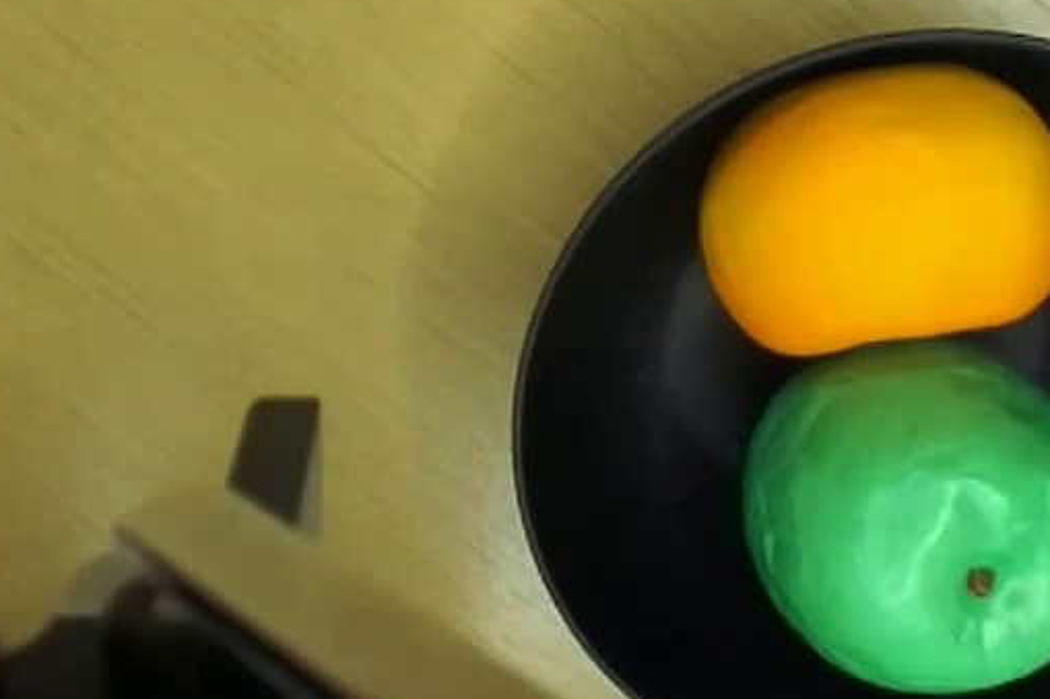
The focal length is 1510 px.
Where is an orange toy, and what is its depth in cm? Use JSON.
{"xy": [883, 205], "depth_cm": 30.8}
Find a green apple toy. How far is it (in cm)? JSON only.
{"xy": [923, 522], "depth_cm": 31.7}
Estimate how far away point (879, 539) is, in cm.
32.0
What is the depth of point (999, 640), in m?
0.316
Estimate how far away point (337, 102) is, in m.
0.378
